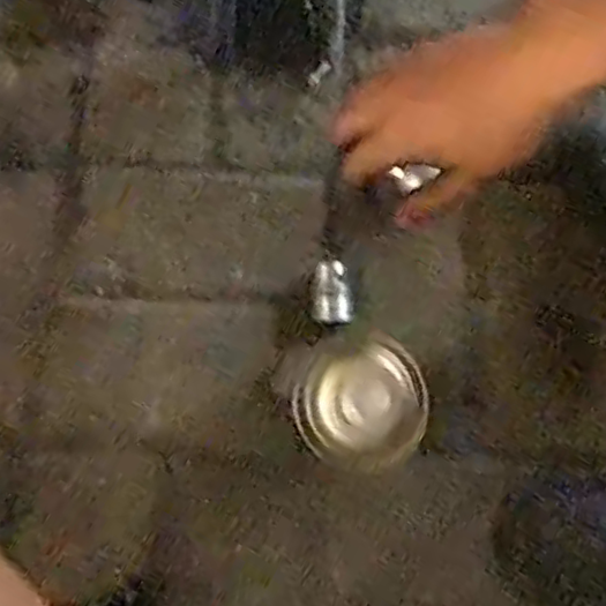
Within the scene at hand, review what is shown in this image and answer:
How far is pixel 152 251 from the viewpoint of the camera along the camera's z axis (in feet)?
1.84

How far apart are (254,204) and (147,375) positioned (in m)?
0.15

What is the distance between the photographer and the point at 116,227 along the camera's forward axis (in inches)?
22.08

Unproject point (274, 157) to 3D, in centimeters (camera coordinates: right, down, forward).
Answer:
(-2.4, -11.6, 56.6)

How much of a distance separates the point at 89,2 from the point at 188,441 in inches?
14.13

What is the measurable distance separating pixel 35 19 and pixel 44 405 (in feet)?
1.01

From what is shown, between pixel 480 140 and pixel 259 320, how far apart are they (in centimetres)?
26.6

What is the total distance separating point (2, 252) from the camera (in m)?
0.55

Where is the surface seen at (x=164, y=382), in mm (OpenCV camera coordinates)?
(-105, 59, 554)

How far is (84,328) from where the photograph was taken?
21.63 inches

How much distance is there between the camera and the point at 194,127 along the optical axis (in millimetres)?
565

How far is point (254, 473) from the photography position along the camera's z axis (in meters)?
0.55

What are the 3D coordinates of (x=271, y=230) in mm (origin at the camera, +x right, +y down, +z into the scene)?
(-25, -57, 561)

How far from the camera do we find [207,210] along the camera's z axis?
1.847 ft

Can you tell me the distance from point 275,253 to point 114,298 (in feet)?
0.42

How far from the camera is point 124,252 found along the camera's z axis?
0.56 m

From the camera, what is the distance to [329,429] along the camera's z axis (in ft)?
1.11

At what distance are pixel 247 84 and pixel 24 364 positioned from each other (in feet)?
0.90
